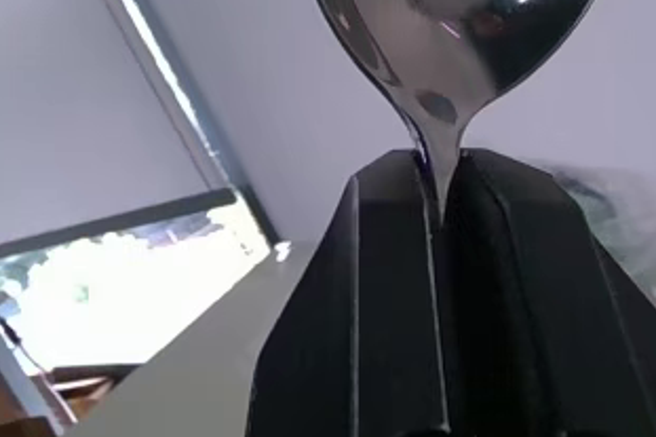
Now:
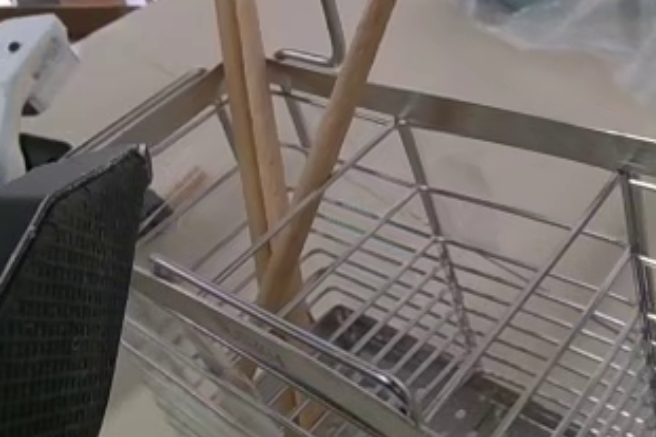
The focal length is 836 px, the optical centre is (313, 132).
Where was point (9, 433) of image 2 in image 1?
on the gripper
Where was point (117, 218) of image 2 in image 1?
on the gripper
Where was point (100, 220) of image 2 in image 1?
on the gripper
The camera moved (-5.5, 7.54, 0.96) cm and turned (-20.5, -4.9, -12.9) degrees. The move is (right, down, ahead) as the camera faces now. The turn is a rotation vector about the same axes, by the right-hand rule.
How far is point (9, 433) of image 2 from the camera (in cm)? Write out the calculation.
Same point in image 1: it moves with the camera, so can't triangulate
Estimated depth ≈ 6.4 cm
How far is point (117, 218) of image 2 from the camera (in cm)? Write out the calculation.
Same point in image 1: it moves with the camera, so can't triangulate
Estimated depth ≈ 9.2 cm
